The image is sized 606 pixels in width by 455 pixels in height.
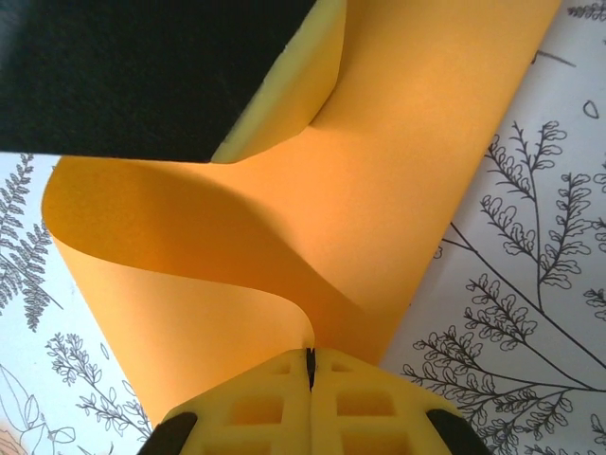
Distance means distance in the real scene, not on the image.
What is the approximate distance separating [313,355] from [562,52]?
3.48 inches

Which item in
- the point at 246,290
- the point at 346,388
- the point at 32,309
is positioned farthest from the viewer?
the point at 32,309

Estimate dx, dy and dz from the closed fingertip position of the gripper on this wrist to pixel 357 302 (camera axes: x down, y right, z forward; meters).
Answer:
(-0.016, 0.012, 0.001)

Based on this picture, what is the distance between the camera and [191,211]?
0.10 metres

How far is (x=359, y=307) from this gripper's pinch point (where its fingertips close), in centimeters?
2.0

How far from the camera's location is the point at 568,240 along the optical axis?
85 millimetres

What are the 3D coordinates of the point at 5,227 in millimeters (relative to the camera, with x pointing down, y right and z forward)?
(0, -106, 129)

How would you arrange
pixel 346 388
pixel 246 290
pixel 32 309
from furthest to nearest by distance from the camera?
pixel 32 309, pixel 246 290, pixel 346 388

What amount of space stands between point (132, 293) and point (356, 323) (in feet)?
0.19

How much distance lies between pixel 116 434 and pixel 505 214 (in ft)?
0.45

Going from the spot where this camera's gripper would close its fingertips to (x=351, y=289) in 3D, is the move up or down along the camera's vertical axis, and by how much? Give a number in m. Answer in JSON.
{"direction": "up", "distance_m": 0.020}

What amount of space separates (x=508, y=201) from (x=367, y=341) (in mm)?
49

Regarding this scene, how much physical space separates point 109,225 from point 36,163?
0.06m

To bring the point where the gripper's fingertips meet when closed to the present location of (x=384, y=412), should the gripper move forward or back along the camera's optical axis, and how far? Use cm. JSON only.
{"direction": "back", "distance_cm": 2.3}

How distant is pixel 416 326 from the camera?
95mm

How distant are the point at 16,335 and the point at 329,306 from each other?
11.7 cm

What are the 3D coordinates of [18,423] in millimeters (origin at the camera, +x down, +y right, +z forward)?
(72, -106, 135)

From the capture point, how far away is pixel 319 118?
3.57 inches

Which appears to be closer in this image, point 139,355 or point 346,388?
point 346,388

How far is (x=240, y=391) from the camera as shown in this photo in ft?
0.23

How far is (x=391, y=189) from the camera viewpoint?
8.8 cm

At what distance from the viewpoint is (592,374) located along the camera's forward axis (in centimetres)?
8.6

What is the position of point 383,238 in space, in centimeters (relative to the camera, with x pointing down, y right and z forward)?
(0.3, 1.9, 9.0)

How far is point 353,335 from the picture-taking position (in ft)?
0.31

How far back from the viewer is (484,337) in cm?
9.1

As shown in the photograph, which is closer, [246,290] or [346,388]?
[346,388]
